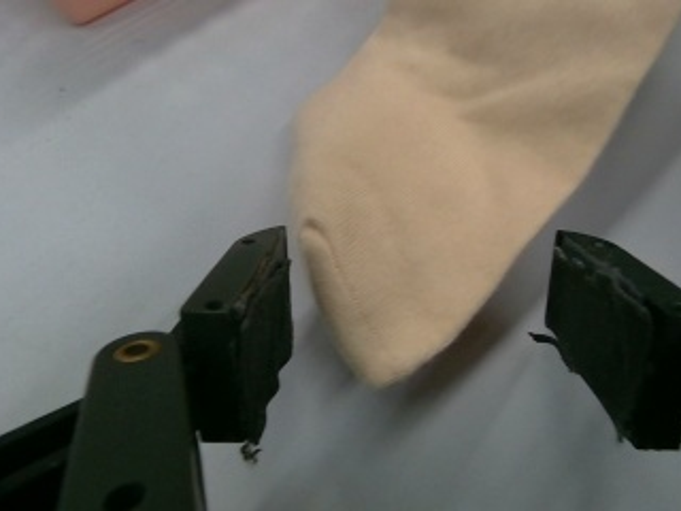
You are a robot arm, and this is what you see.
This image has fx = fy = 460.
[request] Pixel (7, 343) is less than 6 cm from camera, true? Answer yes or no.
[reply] no
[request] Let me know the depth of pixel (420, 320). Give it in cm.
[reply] Maybe 8.8 cm.
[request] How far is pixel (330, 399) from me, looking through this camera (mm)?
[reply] Looks like 110 mm.
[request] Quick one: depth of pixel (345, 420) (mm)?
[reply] 108 mm from the camera.
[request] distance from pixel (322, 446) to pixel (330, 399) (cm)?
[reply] Straight line: 1.1 cm.
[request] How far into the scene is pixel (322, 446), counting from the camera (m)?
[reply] Pixel (322, 446) sits about 0.106 m away.
